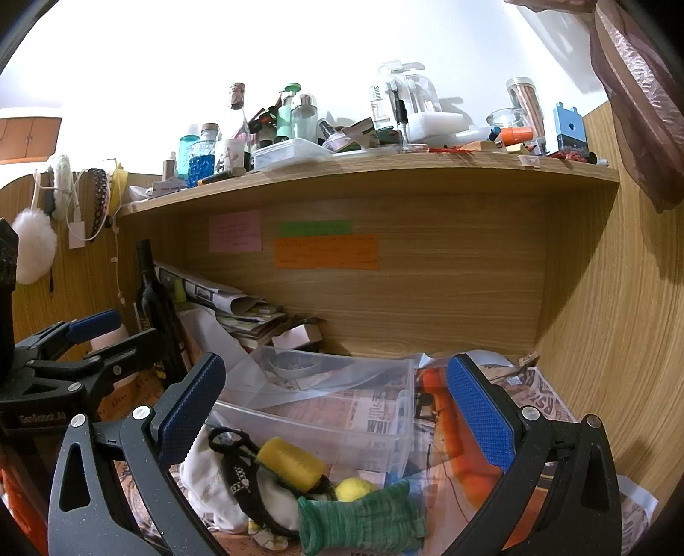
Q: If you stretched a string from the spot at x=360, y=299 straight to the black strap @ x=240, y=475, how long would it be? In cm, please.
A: 36.1cm
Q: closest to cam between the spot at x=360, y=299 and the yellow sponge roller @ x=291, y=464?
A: the yellow sponge roller @ x=291, y=464
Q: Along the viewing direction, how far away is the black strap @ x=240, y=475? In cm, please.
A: 18.9cm
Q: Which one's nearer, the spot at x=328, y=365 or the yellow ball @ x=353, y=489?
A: the yellow ball @ x=353, y=489
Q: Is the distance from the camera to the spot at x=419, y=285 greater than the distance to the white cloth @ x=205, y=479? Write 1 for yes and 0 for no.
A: 1
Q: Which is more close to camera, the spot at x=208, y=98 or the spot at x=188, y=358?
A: the spot at x=188, y=358
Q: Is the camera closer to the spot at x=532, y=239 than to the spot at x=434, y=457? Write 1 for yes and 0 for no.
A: 0
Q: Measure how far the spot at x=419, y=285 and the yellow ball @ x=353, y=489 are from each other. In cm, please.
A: 34.5cm
